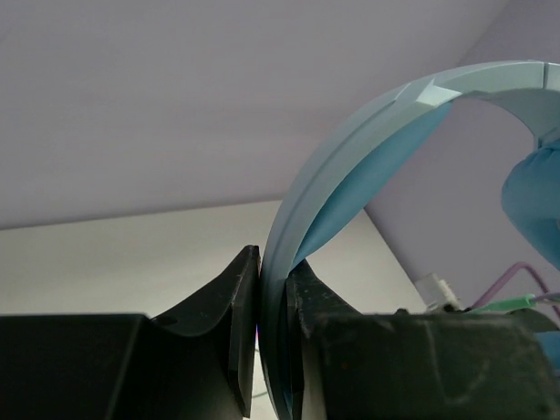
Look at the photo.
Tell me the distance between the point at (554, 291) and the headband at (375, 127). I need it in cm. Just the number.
82.2
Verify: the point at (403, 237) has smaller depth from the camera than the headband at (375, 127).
no
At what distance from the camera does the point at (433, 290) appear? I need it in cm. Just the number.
35.6
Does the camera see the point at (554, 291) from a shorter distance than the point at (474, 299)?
yes
